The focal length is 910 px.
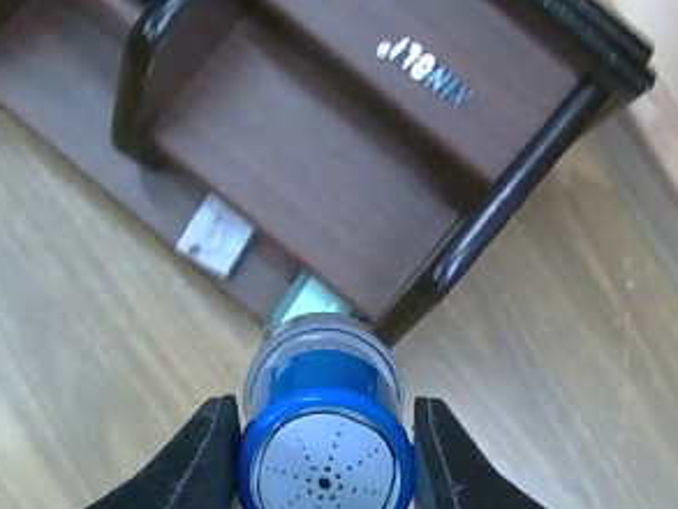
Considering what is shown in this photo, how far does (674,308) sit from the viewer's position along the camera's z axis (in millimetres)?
377

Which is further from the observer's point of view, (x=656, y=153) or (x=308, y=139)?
(x=656, y=153)

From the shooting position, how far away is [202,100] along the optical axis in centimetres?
28.9

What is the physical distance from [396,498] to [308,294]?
17.8 centimetres

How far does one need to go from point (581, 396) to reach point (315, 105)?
173mm

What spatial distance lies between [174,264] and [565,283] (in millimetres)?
161

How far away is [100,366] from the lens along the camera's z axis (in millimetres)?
367

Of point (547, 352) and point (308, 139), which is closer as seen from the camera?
point (308, 139)

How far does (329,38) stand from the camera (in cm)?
24.9

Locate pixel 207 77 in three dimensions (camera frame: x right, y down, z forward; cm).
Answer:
(-4.1, -5.5, 28.9)

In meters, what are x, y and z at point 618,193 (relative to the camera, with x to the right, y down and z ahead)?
(0.117, -0.025, 0.377)

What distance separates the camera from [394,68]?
0.816ft

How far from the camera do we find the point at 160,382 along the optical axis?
367 mm

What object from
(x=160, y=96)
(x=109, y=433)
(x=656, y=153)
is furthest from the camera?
(x=109, y=433)

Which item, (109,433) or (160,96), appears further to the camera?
(109,433)

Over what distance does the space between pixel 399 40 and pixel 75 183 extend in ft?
0.583

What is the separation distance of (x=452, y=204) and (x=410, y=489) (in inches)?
6.34

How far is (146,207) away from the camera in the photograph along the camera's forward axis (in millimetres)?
328

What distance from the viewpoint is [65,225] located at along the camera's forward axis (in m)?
0.372

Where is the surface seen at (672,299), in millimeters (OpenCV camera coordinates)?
(140, 19, 377)

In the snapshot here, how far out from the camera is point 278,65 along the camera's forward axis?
0.287m

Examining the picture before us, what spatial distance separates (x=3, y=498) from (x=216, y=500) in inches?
11.65

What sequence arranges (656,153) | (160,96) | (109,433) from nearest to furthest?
(160,96)
(656,153)
(109,433)
